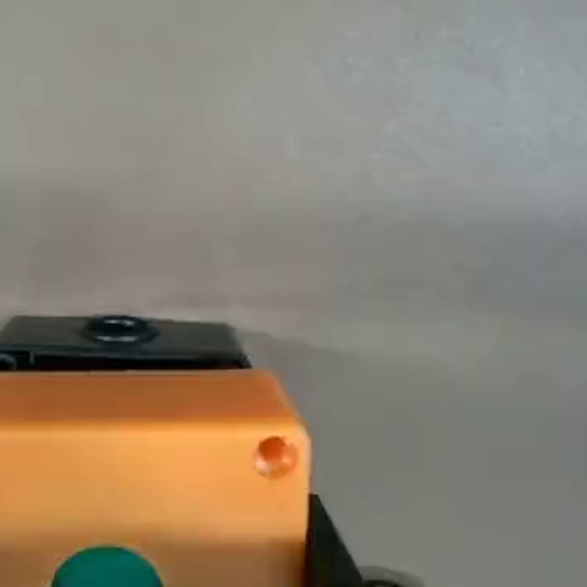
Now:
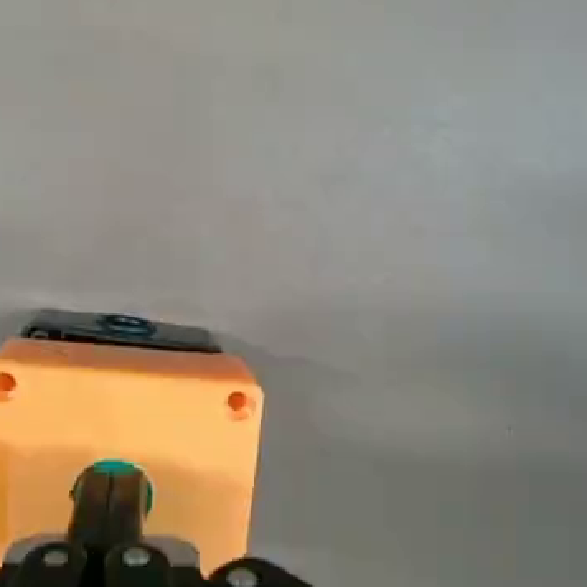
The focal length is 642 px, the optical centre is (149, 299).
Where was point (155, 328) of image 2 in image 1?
[158, 331]
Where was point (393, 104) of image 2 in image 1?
[449, 0]
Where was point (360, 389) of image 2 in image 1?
[426, 381]
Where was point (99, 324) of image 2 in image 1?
[81, 335]
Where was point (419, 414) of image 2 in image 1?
[505, 405]
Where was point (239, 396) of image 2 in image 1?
[276, 443]
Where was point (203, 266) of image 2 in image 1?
[211, 243]
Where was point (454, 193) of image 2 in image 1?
[538, 114]
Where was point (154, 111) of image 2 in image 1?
[126, 44]
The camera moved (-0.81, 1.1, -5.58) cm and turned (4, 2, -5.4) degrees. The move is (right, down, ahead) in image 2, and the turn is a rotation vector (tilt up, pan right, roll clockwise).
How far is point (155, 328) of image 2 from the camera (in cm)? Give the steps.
Same point in image 1: (158, 331)
Lens distortion: small
With the camera's turn undone = (158, 331) rotated by (-4, -2, 5.4) degrees = (130, 376)
Disparity in y = 376 - 328 = 48 px
Pixels from centre = 376 - 299 = 77 px
Depth = (focal length · move down - pixels from centre · move ahead) / disparity = (642 · 1.1 - 77 · (-5.58)) / 48 = (706.2 - (-429.66)) / 48 = 1135.86 / 48 = 23.7 cm
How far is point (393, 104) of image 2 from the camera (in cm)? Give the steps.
Same point in image 1: (449, 0)
Lens distortion: small
With the camera's turn undone = (449, 0) rotated by (-4, -2, 5.4) degrees = (438, 84)
Disparity in x = 438 - 393 = 45 px
Pixels from centre = 438 - 149 = 289 px
Depth = (focal length · move right - pixels from centre · move ahead) / disparity = (642 · (-0.81) - 289 · (-5.58)) / 45 = (-520.02 - (-1612.62)) / 45 = 1092.6 / 45 = 24.3 cm
